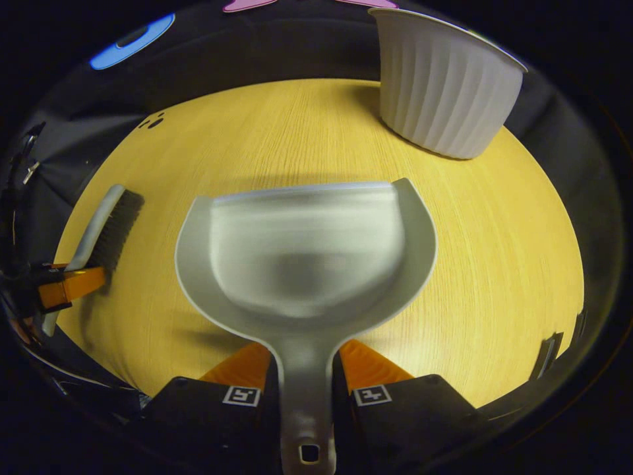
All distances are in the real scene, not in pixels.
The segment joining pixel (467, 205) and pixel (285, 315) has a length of 24.0 centimetres.
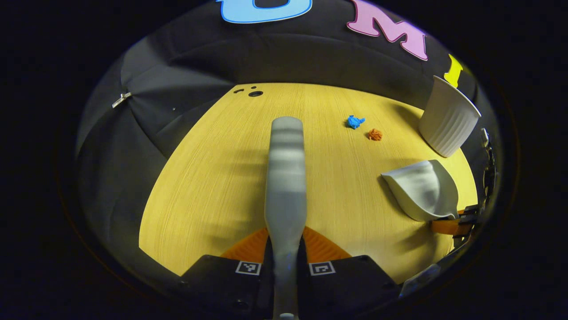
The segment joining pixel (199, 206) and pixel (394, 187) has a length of 35.2 centimetres.
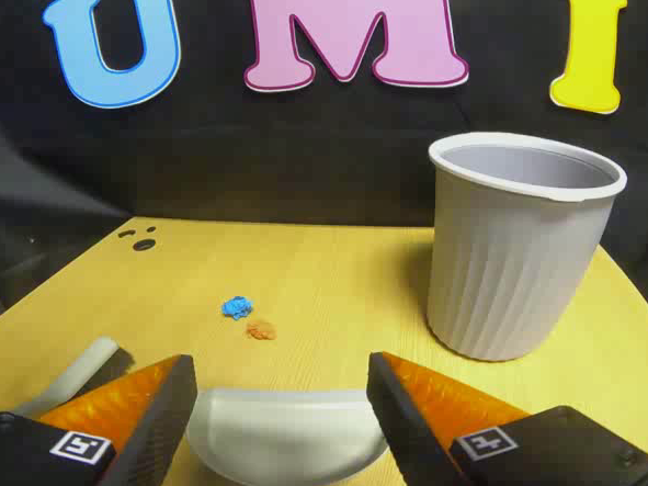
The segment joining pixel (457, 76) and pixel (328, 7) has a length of 24.0 centimetres.
